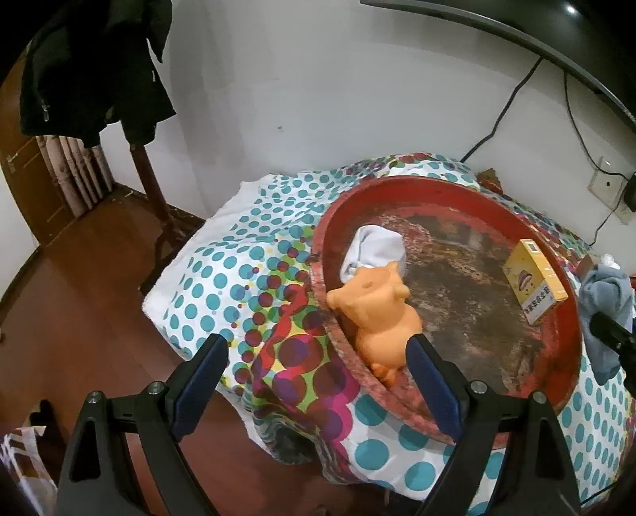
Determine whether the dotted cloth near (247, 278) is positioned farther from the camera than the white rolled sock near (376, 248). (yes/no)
Yes

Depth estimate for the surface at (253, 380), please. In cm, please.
18.9 cm

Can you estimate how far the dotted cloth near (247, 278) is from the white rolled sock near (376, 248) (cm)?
23.0 cm

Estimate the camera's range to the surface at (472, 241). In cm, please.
27.3 cm

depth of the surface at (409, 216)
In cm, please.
29.7 cm

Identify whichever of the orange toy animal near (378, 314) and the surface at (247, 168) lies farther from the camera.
The surface at (247, 168)

